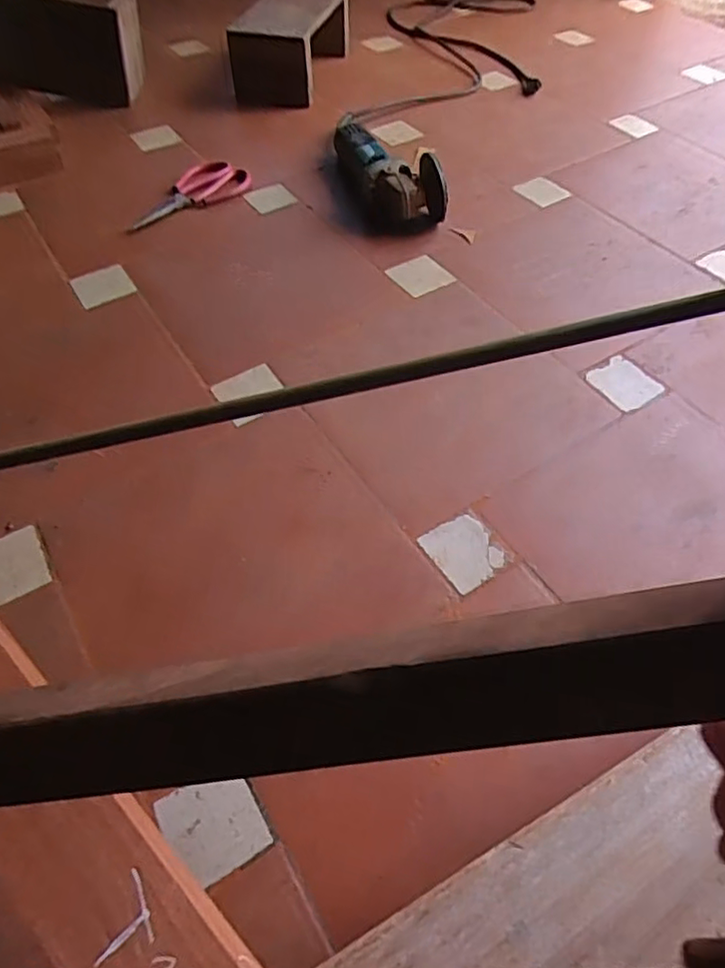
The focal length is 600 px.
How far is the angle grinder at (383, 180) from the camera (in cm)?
90.0
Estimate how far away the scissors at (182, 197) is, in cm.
93.2
